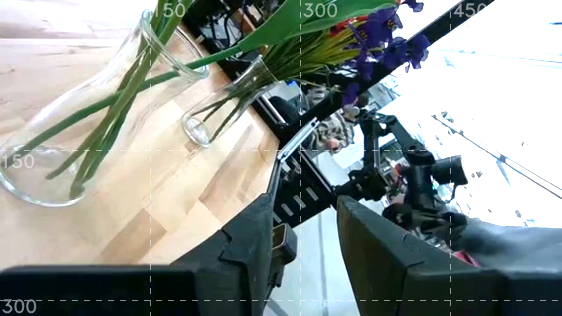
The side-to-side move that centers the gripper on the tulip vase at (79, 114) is 0.132 m to the left.
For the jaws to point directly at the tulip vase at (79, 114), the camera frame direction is up.
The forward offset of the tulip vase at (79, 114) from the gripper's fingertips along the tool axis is 0.070 m.
